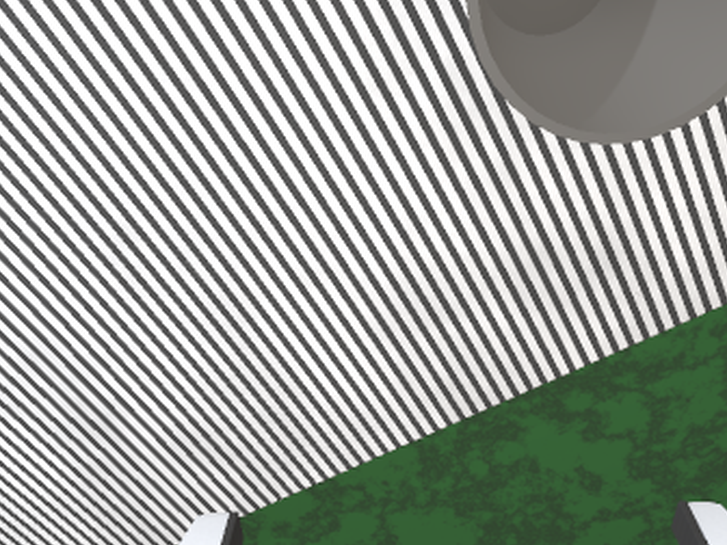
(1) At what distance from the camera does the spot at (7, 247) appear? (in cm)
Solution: 32.2 centimeters
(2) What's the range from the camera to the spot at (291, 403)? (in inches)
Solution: 14.0 inches
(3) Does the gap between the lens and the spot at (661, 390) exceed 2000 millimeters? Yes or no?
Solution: no
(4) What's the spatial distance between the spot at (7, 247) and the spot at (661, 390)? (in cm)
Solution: 117.6 centimeters
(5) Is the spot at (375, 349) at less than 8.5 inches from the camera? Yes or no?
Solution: no
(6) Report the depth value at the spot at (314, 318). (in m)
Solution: 0.332 meters
